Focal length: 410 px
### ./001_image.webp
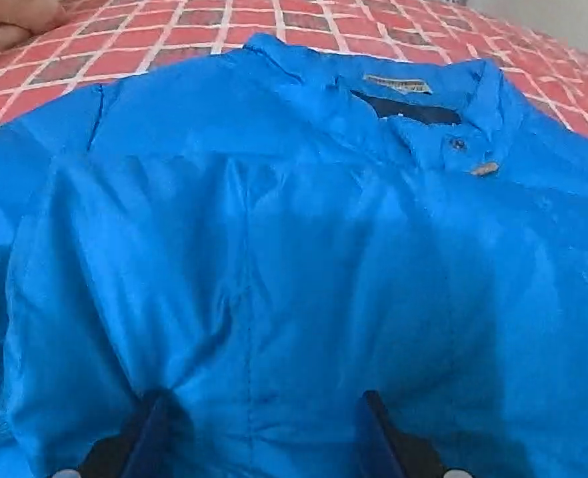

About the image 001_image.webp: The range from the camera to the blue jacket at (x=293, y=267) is twelve centimetres.
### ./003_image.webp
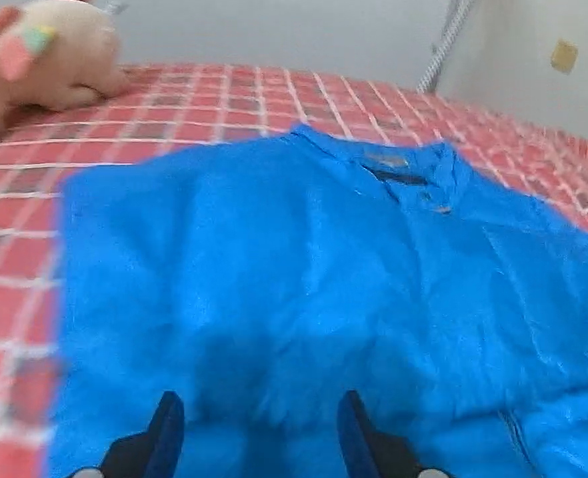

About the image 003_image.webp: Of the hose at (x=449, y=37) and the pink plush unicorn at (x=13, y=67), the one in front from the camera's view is the pink plush unicorn.
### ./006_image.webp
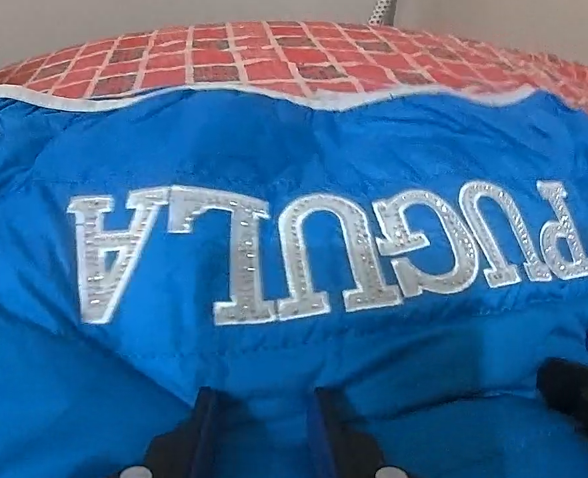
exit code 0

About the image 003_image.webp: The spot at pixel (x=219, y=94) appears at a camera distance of fifty-two centimetres.
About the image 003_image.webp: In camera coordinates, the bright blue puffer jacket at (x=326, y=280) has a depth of twenty-one centimetres.
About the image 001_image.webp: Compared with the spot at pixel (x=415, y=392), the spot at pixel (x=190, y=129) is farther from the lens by six centimetres.
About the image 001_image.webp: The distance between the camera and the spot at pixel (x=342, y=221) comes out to thirteen centimetres.
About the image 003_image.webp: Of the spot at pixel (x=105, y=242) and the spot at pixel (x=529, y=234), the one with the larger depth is the spot at pixel (x=529, y=234).
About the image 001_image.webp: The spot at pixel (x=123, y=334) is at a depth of ten centimetres.
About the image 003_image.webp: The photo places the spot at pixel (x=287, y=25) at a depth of ninety-four centimetres.
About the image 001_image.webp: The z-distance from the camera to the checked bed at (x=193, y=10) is thirty-five centimetres.
